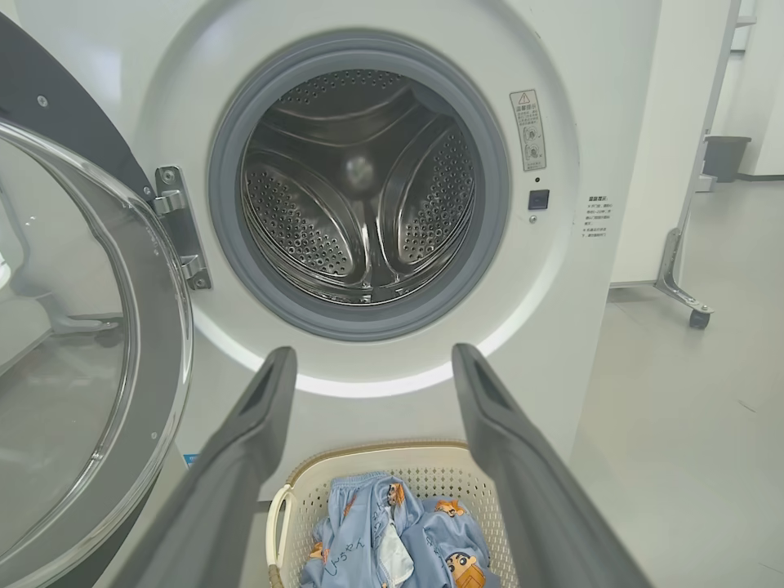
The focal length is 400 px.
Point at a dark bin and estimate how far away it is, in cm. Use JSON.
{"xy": [726, 148], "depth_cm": 261.9}
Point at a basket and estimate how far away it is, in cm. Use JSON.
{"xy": [435, 466], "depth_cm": 54.9}
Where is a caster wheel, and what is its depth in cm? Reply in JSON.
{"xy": [701, 317], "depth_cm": 107.2}
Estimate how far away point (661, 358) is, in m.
0.973
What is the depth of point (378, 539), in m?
0.447
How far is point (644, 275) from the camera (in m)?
1.156
